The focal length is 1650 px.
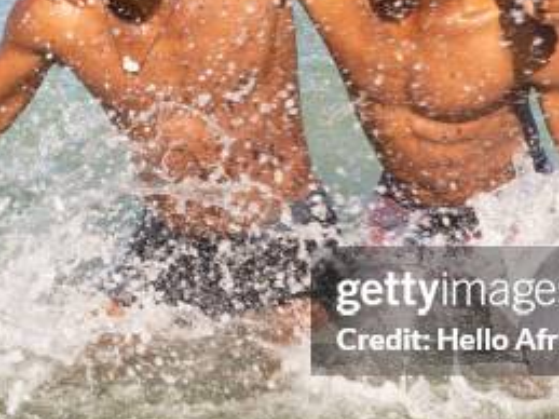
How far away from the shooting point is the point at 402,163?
4931 millimetres

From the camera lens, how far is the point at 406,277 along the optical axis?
16.7 feet

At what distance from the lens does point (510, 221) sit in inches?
193

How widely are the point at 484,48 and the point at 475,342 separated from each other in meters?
0.99

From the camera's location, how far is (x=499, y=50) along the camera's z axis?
462cm

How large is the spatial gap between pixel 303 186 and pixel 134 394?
0.82m

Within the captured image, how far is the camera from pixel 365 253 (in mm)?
5042

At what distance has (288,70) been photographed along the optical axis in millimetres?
4651

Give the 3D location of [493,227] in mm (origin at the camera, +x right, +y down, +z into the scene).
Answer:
(628, 53, 4907)

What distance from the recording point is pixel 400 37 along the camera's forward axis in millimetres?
4642

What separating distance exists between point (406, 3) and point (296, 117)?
0.46 meters

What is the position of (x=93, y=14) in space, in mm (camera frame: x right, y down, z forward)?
(-510, -537, 4505)

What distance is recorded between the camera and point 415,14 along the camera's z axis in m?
4.61

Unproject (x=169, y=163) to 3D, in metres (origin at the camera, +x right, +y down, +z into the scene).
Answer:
(-0.32, -0.13, 4.72)

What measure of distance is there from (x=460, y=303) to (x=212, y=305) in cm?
76

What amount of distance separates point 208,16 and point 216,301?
3.05 feet

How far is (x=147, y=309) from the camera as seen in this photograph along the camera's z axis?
5008mm

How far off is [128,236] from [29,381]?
2.54 ft
